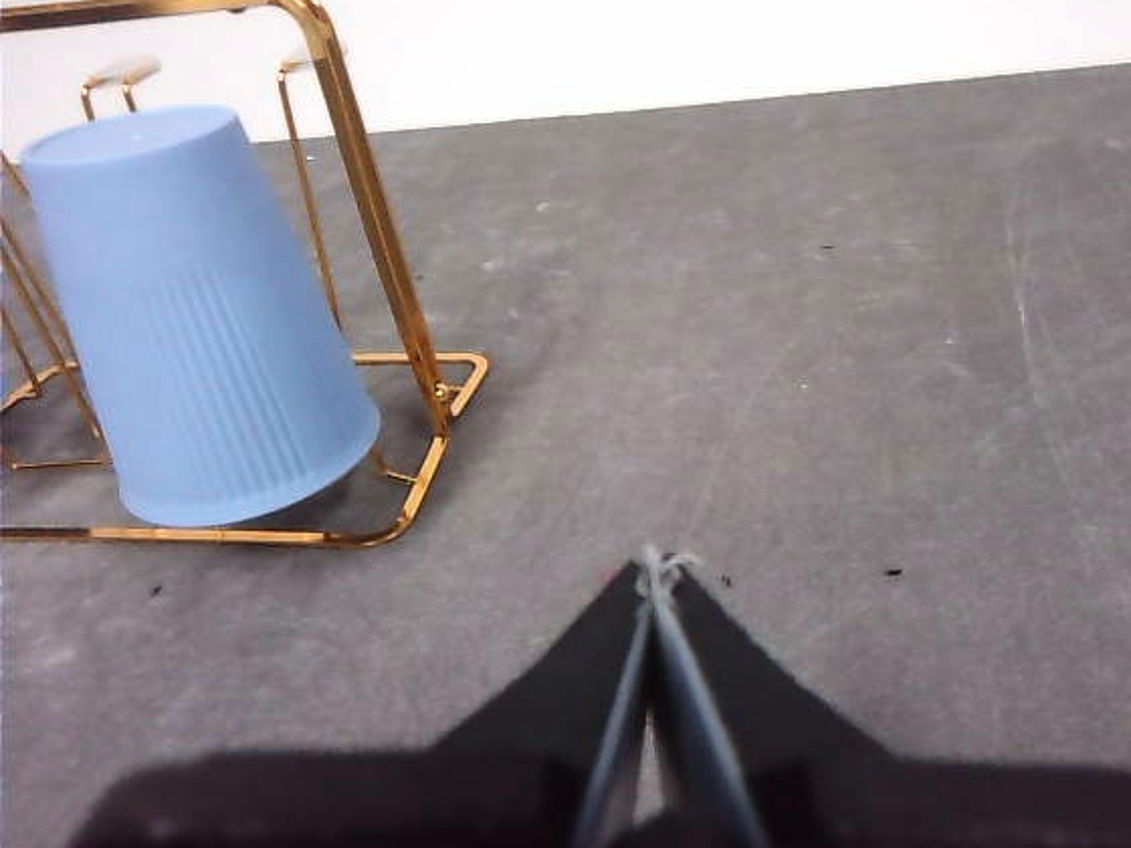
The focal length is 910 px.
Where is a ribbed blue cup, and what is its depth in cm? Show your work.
Pixel: (235, 408)
Edges: (141, 112), (267, 511)
Apparent size = √((267 - 141)² + (511 - 112)²) = 418 px
True size ≈ 11.9 cm
Depth = focal length · true size / apparent size = 910 · 11.9 / 418 = 25.9 cm
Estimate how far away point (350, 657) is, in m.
0.28
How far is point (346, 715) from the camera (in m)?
0.26
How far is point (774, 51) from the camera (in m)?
0.70
